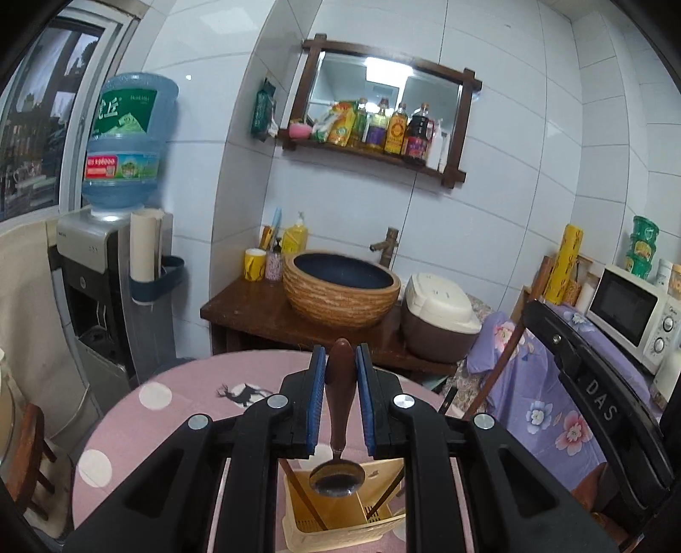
**Question:** is the camera less than 200 centimetres away from point (370, 328)
**Answer:** Yes.

**Question:** What is the depth value of point (183, 95)? Answer in centimetres. Number only.
**Answer:** 53.9

**Question:** From the camera's point of view, is point (443, 180) more than 180 centimetres away?
**Answer:** No.

